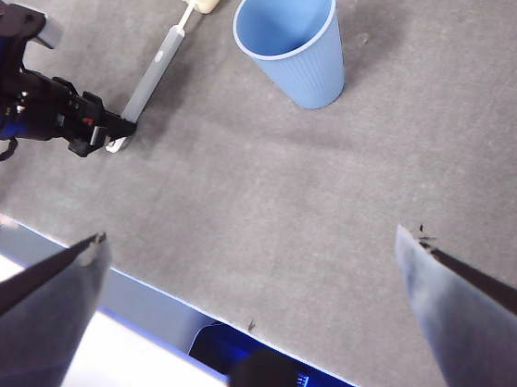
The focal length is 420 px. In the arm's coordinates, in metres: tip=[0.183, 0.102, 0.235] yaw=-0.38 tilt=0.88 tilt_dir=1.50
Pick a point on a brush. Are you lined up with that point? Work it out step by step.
Brush: pixel (162, 57)
Going straight down, the gripper lands at: (356, 318)
Error right in the picture: about -0.192 m
Error up in the picture: about 0.290 m
Picture right, in the arm's axes = (cos(yaw), sin(yaw)) = (cos(-0.38), sin(-0.38)) = (0.929, -0.371)
Picture up, in the arm's axes = (-sin(yaw), cos(yaw)) = (0.371, 0.929)
Move = error right * picture right + error up * picture up = -0.192 * (0.929, -0.371) + 0.290 * (0.371, 0.929) = (-0.071, 0.341) m
New position = tip + move = (0.183, 0.102) + (-0.071, 0.341) = (0.112, 0.443) m
Distance to move = sqrt((-0.071)^2 + 0.341^2) = 0.348 m
Lined up (within 0.02 m)? 0.348 >= 0.02, so no
